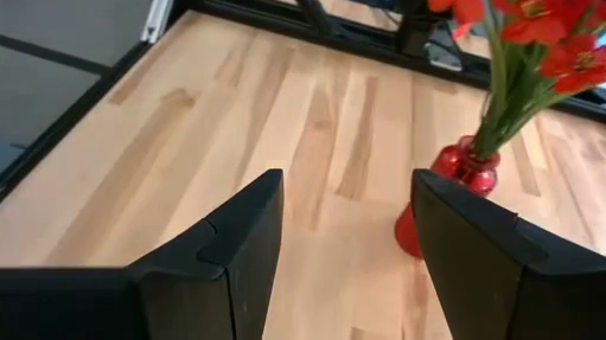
### Advance the TCP 20 inches along its approach direction: would it remain short of the red vase seen at column 450, row 164? Return a boolean.
False

### How far should you strafe to line up with the red vase seen at column 450, row 164?
Right: 3.8 inches.

